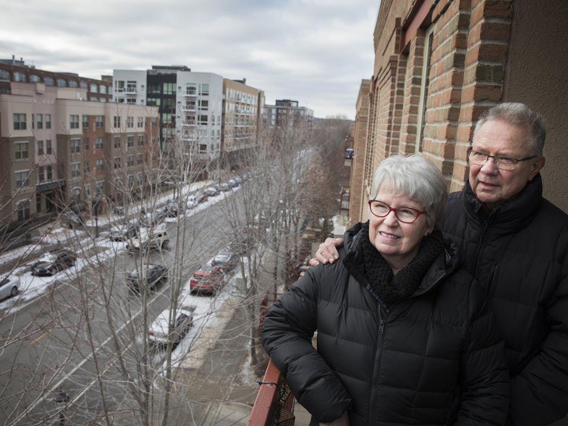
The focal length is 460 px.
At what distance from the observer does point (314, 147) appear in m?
38.3

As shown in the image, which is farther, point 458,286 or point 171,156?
point 171,156

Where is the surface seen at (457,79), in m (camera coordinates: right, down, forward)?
(1.09, -0.83, 2.92)

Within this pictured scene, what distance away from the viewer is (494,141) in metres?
2.05

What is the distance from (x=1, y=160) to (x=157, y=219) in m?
21.1

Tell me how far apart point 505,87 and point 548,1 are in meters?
0.48

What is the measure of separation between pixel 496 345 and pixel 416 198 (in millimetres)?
656

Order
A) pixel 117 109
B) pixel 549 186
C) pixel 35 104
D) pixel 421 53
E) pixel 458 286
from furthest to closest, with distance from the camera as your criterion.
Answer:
1. pixel 35 104
2. pixel 117 109
3. pixel 421 53
4. pixel 549 186
5. pixel 458 286

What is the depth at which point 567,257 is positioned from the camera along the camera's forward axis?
1944mm

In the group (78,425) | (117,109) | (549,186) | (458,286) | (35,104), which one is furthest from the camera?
(35,104)

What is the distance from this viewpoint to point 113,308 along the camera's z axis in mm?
10106

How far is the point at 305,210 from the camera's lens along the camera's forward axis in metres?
25.6

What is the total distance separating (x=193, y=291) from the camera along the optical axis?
15798 millimetres

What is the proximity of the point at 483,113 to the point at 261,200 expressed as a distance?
16.3m

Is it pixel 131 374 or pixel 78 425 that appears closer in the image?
pixel 78 425

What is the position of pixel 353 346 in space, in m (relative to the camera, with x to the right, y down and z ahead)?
(0.28, 0.54, 1.86)

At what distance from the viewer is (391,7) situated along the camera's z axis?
25.0 feet

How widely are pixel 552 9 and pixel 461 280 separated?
1.68m

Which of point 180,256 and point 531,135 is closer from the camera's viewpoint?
point 531,135

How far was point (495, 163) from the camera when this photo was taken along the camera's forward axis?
2049 millimetres

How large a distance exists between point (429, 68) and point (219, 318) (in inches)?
565

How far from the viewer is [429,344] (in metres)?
1.79

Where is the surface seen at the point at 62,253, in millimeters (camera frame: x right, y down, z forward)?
(-5397, 997, 10935)
